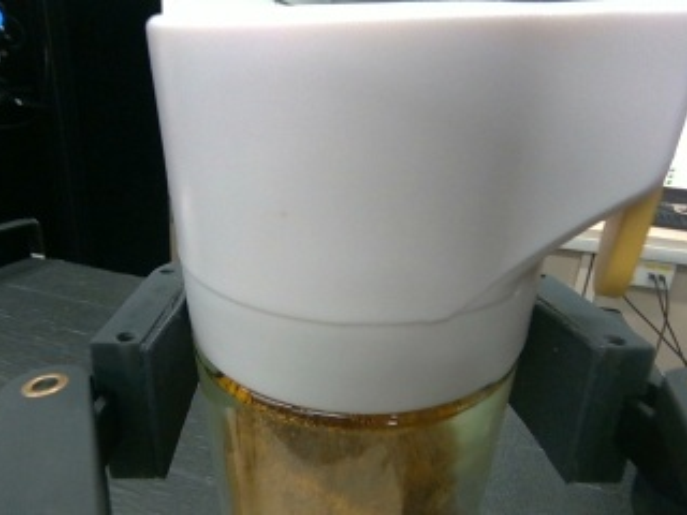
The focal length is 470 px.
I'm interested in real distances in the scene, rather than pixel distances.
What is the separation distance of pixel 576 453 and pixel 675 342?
5.202 ft

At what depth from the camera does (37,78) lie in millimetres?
1124

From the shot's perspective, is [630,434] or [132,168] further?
[132,168]

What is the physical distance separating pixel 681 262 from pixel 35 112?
173.5 centimetres

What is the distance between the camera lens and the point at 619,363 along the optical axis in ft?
0.241

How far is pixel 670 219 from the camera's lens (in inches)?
56.12

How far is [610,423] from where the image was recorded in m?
0.077

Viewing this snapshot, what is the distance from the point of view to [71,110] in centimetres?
115.6

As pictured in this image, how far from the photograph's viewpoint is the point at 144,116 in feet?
3.871

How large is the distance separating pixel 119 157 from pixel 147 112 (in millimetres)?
149

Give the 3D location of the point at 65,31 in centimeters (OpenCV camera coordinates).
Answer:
(-70.5, -57.6, 111.8)

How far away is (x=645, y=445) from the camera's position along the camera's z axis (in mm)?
72

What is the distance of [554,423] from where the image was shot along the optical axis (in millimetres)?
83

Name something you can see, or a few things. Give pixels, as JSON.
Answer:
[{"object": "jar", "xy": [363, 449]}, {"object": "white lid", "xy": [415, 162]}]

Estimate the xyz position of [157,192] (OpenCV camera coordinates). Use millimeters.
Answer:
(-510, -180, 1238)

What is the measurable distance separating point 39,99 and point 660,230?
67.51 inches
